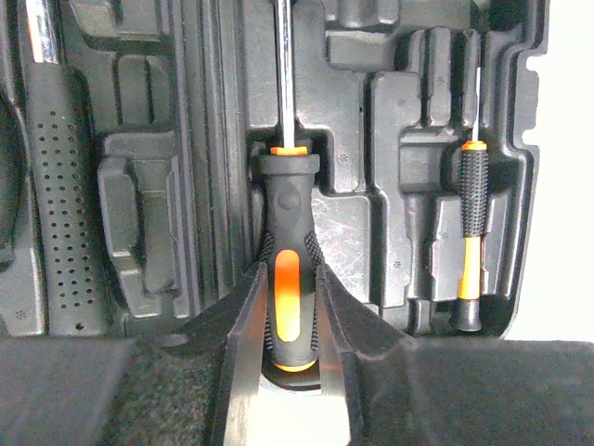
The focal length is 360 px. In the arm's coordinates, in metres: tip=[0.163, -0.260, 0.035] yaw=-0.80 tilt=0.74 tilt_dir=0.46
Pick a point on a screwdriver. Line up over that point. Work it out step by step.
Screwdriver: pixel (473, 172)
Going straight down, the gripper lands at: (289, 273)
Error right in the image ≈ 0.089 m
Error up in the image ≈ 0.041 m
Image right, in the arm's axes = (cos(yaw), sin(yaw)) = (cos(-0.80), sin(-0.80)) = (0.697, -0.717)
Image up, in the arm's axes = (-sin(yaw), cos(yaw)) = (0.717, 0.697)
Move = error right · image right + error up · image up = 0.089 · (0.697, -0.717) + 0.041 · (0.717, 0.697) = (0.091, -0.035) m
Goal = tip + move = (0.163, -0.260) + (0.091, -0.035) = (0.254, -0.295) m
Length of the move = √(0.091² + (-0.035)²) = 0.097 m
Lined up before moving (within 0.02 m)? 0.097 ≥ 0.02, so no
